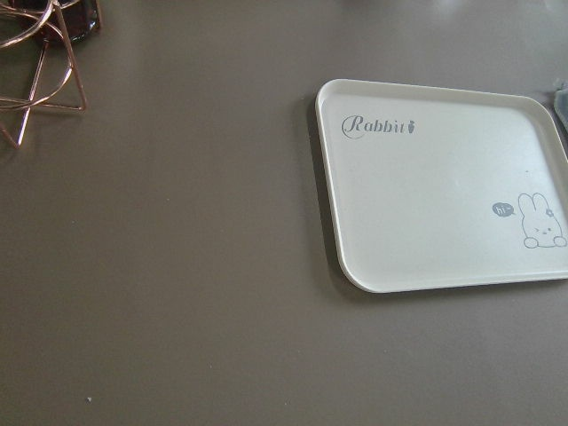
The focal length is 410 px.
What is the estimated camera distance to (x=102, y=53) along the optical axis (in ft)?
1.233

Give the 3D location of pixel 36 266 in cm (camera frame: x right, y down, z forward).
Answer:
(-18.2, 3.8, 30.3)

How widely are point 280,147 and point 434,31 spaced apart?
0.276m

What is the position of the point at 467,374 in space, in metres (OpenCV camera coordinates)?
(0.163, 0.141, 0.367)

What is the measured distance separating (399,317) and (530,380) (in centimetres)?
14.2

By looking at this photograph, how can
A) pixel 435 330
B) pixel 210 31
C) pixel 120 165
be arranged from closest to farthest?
pixel 120 165 → pixel 435 330 → pixel 210 31

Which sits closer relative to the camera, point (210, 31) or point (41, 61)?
point (41, 61)

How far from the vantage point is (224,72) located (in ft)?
1.328

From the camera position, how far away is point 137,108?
0.367 metres

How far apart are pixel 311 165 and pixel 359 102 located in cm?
9.9

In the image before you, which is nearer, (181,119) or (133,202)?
(133,202)

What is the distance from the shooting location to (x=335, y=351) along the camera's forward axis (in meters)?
0.342

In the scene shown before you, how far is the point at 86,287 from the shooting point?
1.008 feet

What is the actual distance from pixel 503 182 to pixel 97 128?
16.38 inches

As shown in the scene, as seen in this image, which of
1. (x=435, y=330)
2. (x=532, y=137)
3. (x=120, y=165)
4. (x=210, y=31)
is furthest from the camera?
(x=532, y=137)

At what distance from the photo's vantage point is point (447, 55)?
19.78 inches

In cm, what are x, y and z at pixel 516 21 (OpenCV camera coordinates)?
(31.8, -26.6, 56.4)

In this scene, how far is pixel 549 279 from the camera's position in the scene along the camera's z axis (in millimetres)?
416

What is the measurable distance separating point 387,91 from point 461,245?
0.180m

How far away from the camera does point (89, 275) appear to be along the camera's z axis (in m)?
0.310

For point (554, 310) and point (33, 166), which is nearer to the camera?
point (33, 166)

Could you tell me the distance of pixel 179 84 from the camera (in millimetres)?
387

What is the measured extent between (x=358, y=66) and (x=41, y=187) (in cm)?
33.5
